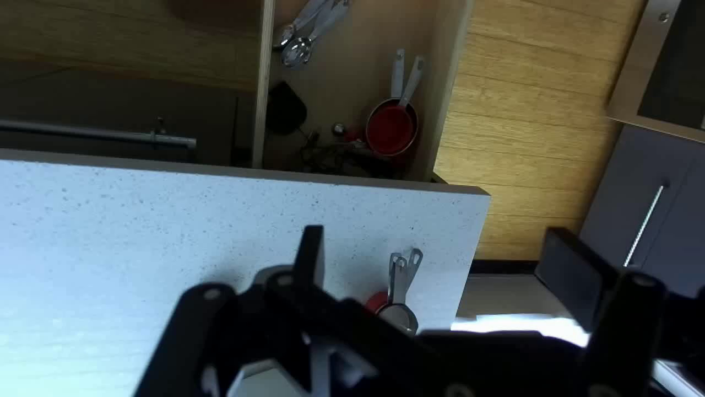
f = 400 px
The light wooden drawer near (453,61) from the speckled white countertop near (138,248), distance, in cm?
About 46.8 cm

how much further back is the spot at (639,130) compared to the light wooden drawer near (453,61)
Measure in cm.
About 108.8 cm

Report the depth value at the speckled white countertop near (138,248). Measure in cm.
About 48.1 cm

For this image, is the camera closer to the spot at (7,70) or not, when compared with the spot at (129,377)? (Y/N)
N

